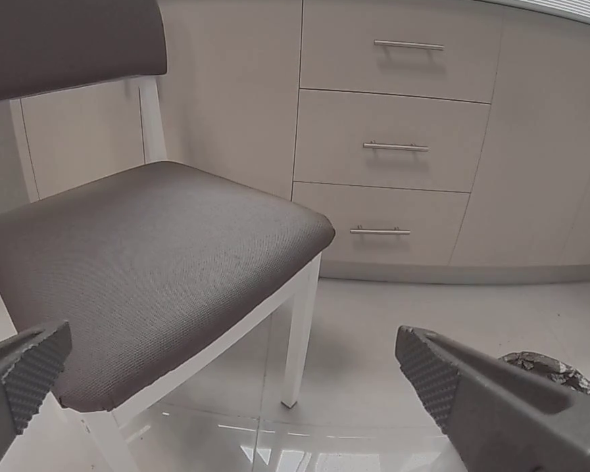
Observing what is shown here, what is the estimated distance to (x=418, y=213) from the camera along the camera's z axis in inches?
35.18

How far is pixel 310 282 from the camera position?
20.80 inches

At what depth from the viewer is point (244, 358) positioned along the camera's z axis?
80.6 centimetres

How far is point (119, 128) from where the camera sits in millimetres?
757

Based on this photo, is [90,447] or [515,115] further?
[515,115]

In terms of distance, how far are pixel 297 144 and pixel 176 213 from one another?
1.384ft

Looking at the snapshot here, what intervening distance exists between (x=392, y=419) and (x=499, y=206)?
57.7 centimetres

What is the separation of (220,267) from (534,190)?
877 millimetres

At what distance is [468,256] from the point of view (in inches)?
38.17

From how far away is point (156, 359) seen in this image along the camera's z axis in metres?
0.271

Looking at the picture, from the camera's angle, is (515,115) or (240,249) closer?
(240,249)

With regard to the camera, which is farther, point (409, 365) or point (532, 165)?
point (532, 165)

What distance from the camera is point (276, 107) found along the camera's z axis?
0.746m

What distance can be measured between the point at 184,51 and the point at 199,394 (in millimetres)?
745

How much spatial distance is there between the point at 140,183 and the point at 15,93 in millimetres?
237

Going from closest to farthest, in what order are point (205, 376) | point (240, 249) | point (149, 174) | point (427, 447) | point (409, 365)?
point (409, 365), point (240, 249), point (149, 174), point (427, 447), point (205, 376)

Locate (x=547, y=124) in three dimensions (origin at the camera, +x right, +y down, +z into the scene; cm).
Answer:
(63.6, -23.9, 76.1)

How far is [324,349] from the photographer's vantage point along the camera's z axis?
85.6cm

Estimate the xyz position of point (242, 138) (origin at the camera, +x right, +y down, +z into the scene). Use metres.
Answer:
(-0.118, -0.225, 0.785)

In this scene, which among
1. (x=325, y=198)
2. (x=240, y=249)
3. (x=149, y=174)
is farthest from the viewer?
(x=325, y=198)

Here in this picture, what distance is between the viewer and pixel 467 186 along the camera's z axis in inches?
33.52

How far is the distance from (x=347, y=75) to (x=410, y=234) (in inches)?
17.48

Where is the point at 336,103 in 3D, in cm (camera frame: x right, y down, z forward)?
(9.7, -28.6, 74.1)
